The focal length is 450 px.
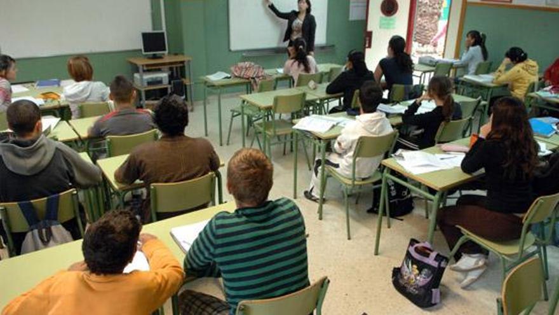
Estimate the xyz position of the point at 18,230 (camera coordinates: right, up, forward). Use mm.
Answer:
(-1347, -377, 2309)

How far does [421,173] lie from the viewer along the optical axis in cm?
288

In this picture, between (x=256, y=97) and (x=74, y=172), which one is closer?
(x=74, y=172)

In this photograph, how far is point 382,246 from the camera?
3.43 m

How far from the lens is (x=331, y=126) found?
151 inches

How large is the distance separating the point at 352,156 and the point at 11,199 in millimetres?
2229

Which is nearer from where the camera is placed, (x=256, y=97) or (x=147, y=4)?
(x=256, y=97)

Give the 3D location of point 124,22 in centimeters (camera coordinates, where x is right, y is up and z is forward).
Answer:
(-231, 201, 667)

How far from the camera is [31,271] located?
5.89ft

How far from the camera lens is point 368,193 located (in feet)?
14.1

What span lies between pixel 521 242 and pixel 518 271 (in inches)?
37.1

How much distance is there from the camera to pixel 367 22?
8.44 metres

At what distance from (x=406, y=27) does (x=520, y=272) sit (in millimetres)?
7408

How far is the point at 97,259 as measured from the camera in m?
1.38

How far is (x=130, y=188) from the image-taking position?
2.66 meters

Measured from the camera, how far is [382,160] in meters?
3.32

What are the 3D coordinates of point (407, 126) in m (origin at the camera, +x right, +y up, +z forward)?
(1.14, 0.28, 3.97)

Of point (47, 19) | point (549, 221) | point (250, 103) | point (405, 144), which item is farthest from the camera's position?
point (47, 19)

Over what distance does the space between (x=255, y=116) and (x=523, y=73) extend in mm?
3579

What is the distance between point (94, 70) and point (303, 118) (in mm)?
4060

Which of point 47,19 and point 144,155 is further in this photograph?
point 47,19

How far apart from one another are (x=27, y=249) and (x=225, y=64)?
5666 millimetres

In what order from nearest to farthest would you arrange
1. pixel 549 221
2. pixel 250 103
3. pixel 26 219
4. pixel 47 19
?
pixel 26 219 → pixel 549 221 → pixel 250 103 → pixel 47 19
